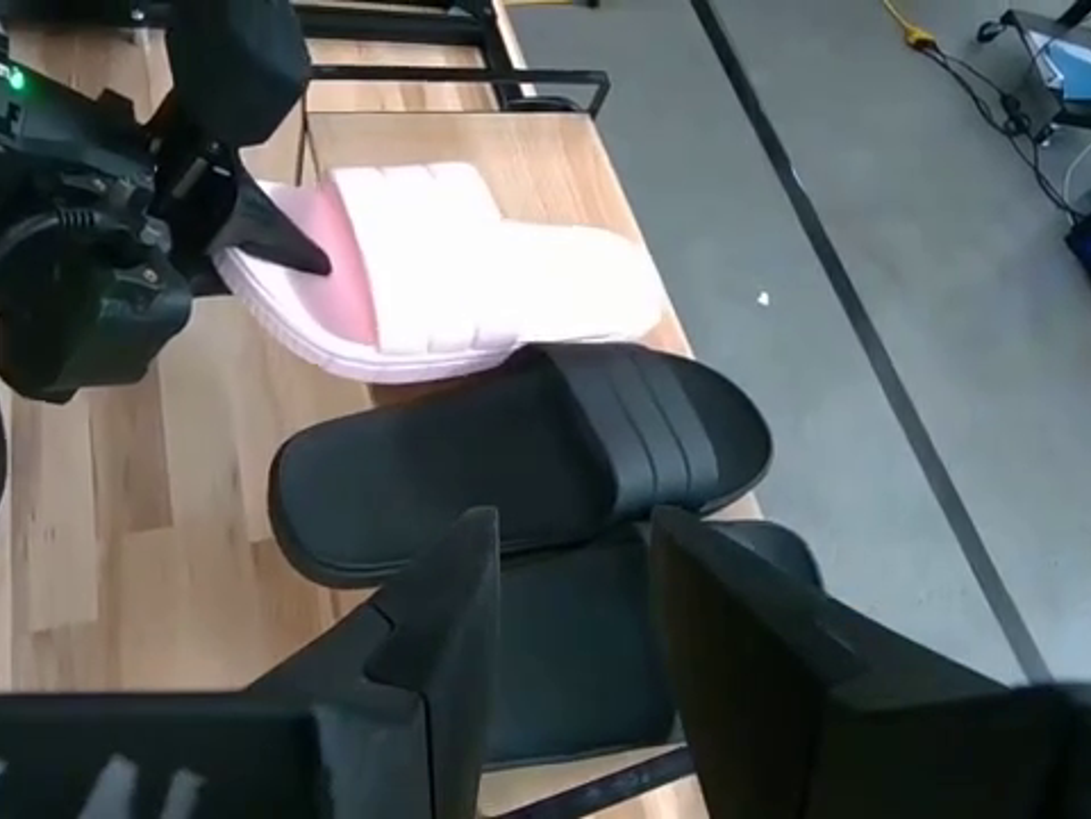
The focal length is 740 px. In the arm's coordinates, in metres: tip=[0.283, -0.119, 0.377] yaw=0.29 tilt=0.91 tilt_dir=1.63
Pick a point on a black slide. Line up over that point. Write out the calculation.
Black slide: at (603, 431)
Where the gripper would land: (355, 755)
Gap right in the image ≈ 0.089 m
Gap up in the image ≈ 0.132 m
Image right, in the arm's axes = (cos(yaw), sin(yaw)) = (cos(0.29), sin(0.29)) = (0.958, 0.286)
Image up, in the arm's axes = (-sin(yaw), cos(yaw)) = (-0.286, 0.958)
Move = gap right · image right + gap up · image up = 0.089 · (0.958, 0.286) + 0.132 · (-0.286, 0.958) = (0.048, 0.152) m
Target = tip + move = (0.283, -0.119) + (0.048, 0.152) = (0.331, 0.033) m
Distance to move = √(0.048² + 0.152²) = 0.159 m
Lined up to begin with (within 0.02 m)? 0.159 ≥ 0.02, so no
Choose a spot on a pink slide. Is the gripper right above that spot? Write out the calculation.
Pink slide: at (457, 285)
Where the gripper would land: (355, 755)
Gap right in the image ≈ 0.009 m
Gap up in the image ≈ 0.184 m
Image right, in the arm's axes = (cos(yaw), sin(yaw)) = (cos(0.29), sin(0.29)) = (0.958, 0.286)
Image up, in the arm's axes = (-sin(yaw), cos(yaw)) = (-0.286, 0.958)
Move = gap right · image right + gap up · image up = 0.009 · (0.958, 0.286) + 0.184 · (-0.286, 0.958) = (-0.044, 0.179) m
Target = tip + move = (0.283, -0.119) + (-0.044, 0.179) = (0.239, 0.060) m
Distance to move = √((-0.044)² + 0.179²) = 0.184 m
Lined up (within 0.02 m)? 0.184 ≥ 0.02, so no
